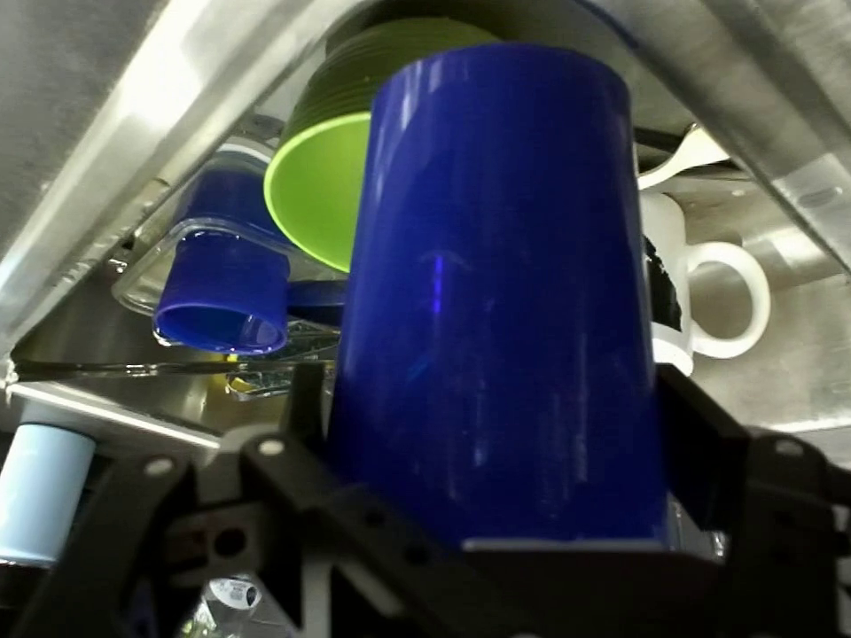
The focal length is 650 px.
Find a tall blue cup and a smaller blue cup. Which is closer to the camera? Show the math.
Tall blue cup: pixel (495, 431), depth ≈ 11.9 cm
Smaller blue cup: pixel (223, 302), depth ≈ 35.3 cm
Comparison: 11.9 < 35.3
Closer: tall blue cup
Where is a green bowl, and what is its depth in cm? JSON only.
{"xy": [314, 175], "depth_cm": 31.2}
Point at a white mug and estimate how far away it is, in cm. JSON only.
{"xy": [672, 258], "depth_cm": 36.4}
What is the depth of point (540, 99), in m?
0.142
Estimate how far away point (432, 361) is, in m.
0.126
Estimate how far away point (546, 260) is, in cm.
12.9
